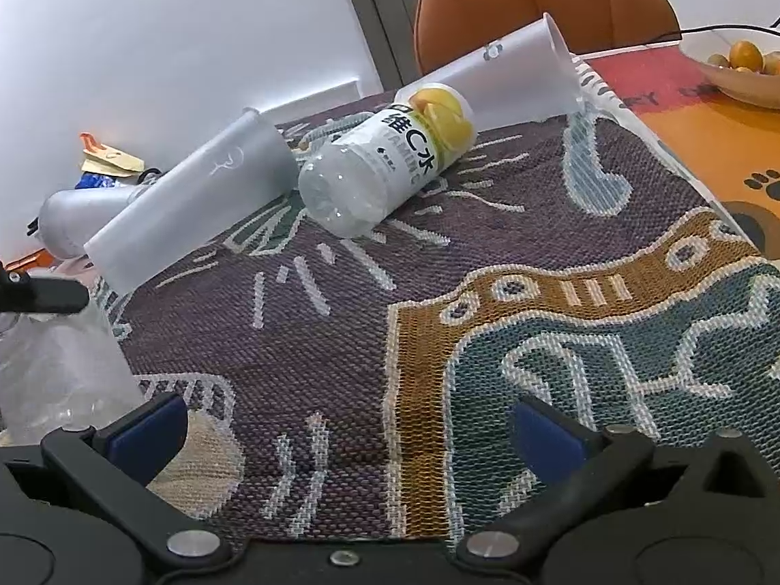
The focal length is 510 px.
The width across the plastic bottle seen at (358, 177) works out to 2 inches.
Given the long cup seen at (245, 168) and the plastic bottle seen at (358, 177), the farther one from the lens is the long cup.
